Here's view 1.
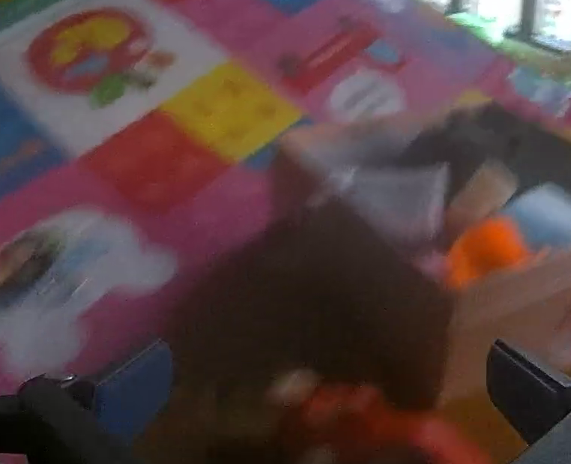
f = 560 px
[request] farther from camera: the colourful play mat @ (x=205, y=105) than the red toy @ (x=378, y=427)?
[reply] Yes
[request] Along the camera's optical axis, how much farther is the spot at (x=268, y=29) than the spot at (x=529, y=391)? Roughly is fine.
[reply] 0.47 meters
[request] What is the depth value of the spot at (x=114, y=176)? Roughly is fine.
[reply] 0.44 meters
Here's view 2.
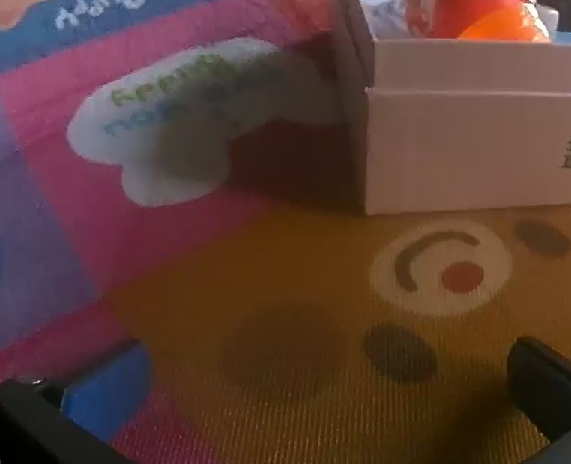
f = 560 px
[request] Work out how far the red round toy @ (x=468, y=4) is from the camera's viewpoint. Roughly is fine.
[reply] 0.19 meters
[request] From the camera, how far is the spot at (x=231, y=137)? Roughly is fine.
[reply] 0.26 meters
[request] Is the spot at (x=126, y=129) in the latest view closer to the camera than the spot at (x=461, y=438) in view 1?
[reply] No
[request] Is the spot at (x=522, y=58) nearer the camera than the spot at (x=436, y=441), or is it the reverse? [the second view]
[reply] The spot at (x=436, y=441)
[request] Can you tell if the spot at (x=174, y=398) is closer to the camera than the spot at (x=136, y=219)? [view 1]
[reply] Yes
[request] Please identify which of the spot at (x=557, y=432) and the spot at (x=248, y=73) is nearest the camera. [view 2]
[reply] The spot at (x=557, y=432)
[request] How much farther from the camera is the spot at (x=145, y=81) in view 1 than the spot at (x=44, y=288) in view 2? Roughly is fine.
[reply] 0.32 meters
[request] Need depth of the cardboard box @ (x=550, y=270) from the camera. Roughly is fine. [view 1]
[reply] 0.23 meters
